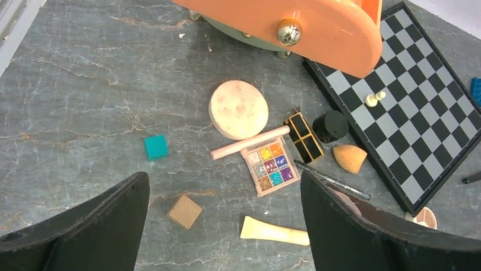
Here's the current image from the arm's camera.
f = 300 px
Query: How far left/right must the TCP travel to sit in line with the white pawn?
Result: right by 24.7 cm
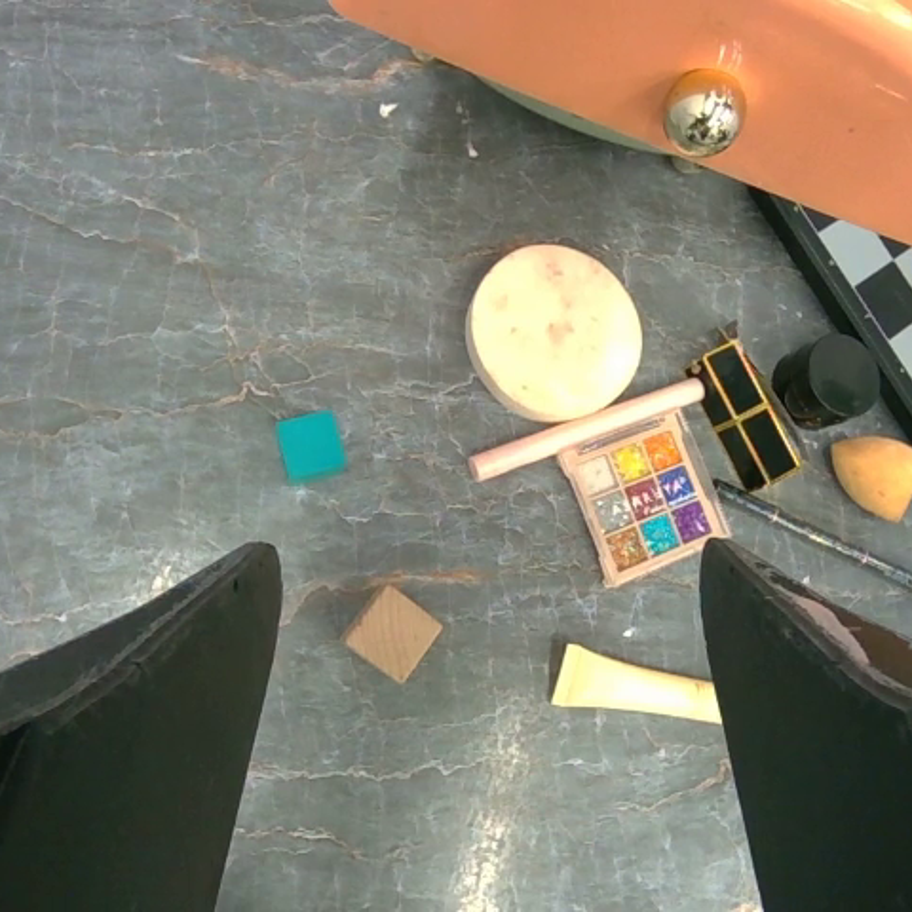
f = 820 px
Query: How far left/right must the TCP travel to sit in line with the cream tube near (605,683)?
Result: right by 5.2 cm
